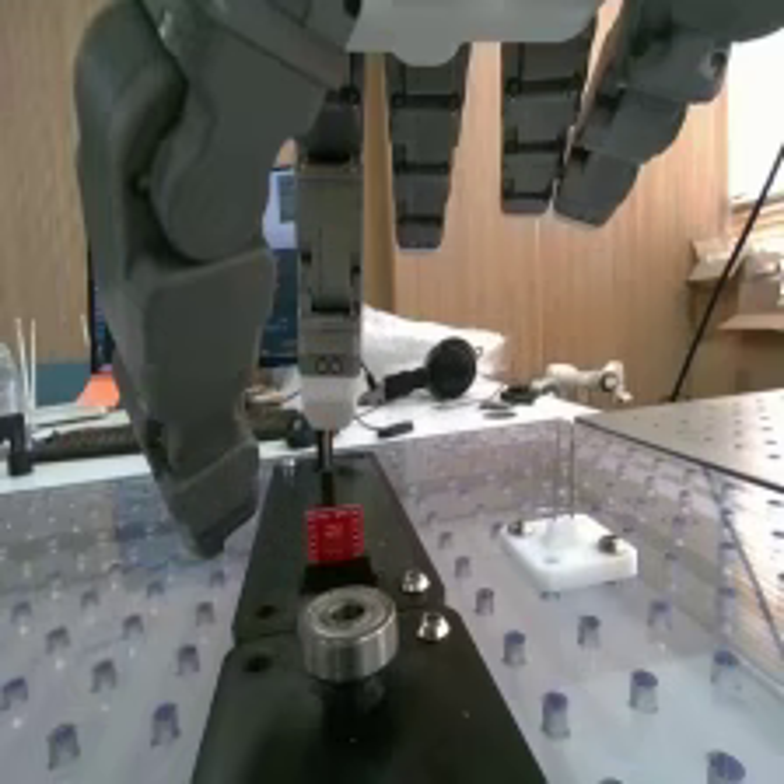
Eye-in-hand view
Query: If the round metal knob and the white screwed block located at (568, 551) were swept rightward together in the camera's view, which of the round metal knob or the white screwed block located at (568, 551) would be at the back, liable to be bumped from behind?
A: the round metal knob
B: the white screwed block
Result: A
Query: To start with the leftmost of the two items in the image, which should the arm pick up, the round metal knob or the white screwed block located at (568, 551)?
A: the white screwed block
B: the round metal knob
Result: B
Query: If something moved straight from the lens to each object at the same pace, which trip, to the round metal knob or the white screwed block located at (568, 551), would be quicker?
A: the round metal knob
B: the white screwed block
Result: A
